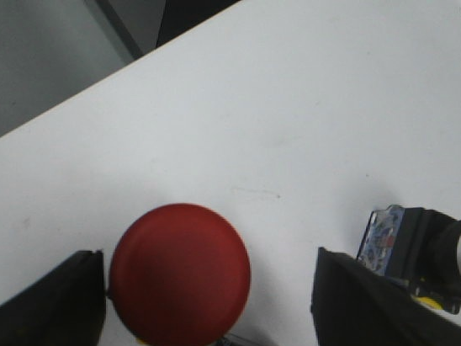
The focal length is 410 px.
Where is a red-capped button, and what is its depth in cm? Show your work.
Pixel: (180, 267)
Opposite edges: (109, 276), (249, 276)
Span in pixels = 249 - 109 = 140 px
Real span ~ 3.7 cm
Distance from the camera = focal length * real span / span in pixels = 410 * 3.7 / 140 = 10.8 cm
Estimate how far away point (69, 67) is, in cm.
91.4
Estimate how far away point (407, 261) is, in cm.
17.1
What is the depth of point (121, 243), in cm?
10.9
